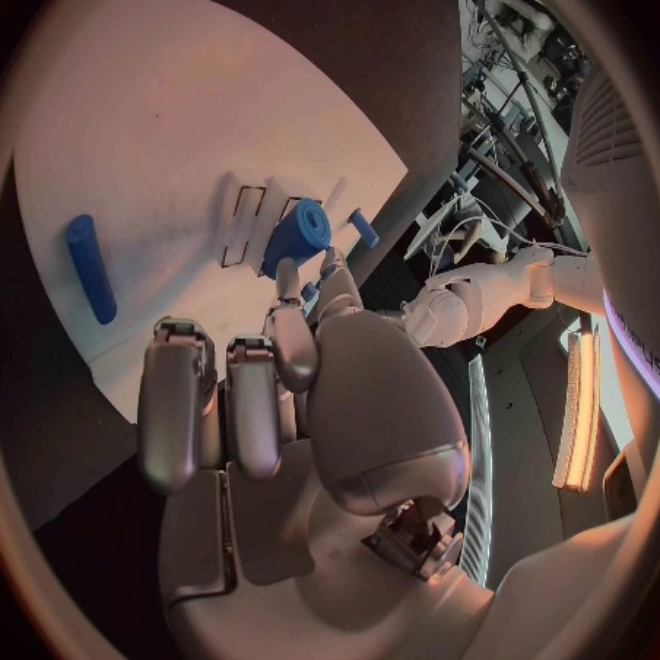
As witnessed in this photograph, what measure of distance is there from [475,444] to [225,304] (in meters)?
3.013

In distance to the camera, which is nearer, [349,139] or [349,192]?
[349,139]

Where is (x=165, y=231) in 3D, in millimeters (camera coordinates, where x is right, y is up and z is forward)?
(-92, 44, 81)

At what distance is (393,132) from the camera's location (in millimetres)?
166

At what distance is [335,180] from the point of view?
6.54 inches

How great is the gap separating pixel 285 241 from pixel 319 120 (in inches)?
2.86

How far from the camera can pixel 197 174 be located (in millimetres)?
75

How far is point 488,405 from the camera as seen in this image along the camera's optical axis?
2192mm

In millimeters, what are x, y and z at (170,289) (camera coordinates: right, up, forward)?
(-114, 22, 111)

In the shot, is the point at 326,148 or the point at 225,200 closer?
the point at 225,200

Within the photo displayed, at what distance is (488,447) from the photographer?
184.4 centimetres

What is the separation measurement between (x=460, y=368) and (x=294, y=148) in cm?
327.5

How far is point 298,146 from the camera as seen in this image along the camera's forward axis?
10.9cm

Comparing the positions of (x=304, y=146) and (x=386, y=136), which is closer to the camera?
(x=304, y=146)

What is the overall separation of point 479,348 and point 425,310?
354.4cm

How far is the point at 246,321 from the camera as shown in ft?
0.828

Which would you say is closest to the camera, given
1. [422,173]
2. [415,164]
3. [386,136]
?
[386,136]

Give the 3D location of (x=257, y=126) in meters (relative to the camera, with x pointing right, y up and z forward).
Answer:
(-0.039, 0.088, 0.079)

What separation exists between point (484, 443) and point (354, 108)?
2.986m

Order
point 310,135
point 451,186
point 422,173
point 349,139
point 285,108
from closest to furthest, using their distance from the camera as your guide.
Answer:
point 285,108
point 310,135
point 349,139
point 422,173
point 451,186

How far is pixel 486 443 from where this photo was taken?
189.4cm

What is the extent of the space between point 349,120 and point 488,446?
294.6 cm

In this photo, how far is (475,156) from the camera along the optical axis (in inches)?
16.55
